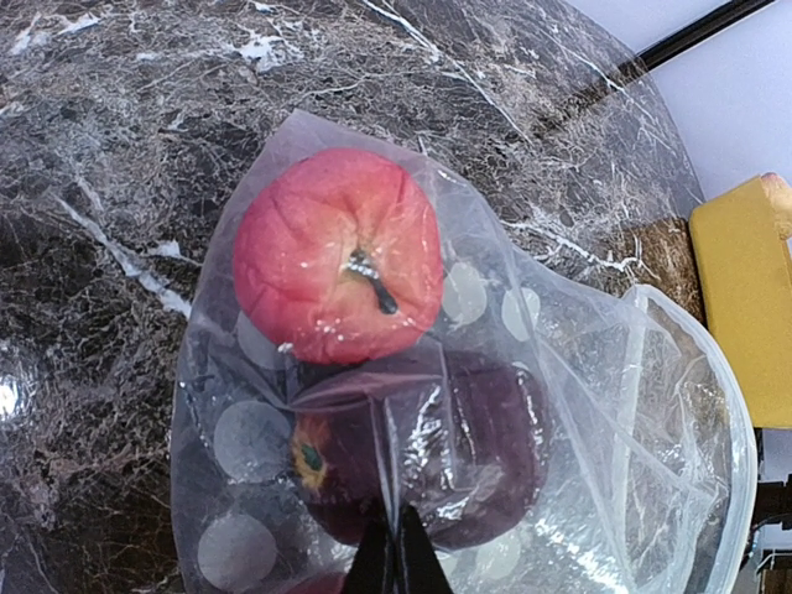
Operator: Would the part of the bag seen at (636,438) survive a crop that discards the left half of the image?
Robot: yes
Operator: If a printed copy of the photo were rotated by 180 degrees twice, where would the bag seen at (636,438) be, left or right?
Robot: right
